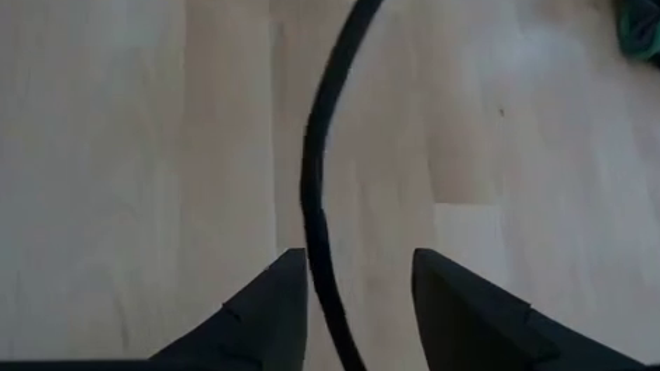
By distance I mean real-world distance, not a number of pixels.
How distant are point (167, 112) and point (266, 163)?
52mm

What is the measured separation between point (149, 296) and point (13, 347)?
1.97 inches

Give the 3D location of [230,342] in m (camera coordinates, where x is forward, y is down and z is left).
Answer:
(0.062, 0.021, 0.014)

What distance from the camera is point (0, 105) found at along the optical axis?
18.4cm

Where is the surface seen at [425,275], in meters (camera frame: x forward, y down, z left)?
(0.095, 0.019, -0.020)

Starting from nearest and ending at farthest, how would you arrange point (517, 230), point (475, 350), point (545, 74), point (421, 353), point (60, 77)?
point (475, 350) → point (60, 77) → point (421, 353) → point (517, 230) → point (545, 74)

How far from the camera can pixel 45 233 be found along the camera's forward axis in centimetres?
17.7

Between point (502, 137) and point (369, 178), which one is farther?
point (502, 137)

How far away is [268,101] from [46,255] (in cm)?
12.0

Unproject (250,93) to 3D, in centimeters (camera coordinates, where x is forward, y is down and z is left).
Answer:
(22.7, -4.6, 4.0)

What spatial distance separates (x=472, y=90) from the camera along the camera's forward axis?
28.2cm

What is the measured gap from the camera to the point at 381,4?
275mm

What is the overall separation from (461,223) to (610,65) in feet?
0.639

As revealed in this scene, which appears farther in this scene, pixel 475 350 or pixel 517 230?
pixel 517 230

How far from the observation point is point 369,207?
9.19 inches

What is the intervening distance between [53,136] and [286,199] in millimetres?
104

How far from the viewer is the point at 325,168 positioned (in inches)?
9.07

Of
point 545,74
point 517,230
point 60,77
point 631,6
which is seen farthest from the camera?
point 631,6

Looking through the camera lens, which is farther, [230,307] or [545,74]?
[545,74]

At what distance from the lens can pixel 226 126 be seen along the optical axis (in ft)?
0.713

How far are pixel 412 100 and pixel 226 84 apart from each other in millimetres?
106

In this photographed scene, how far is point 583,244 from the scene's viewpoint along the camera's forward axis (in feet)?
0.919

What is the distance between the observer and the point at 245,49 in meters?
0.233
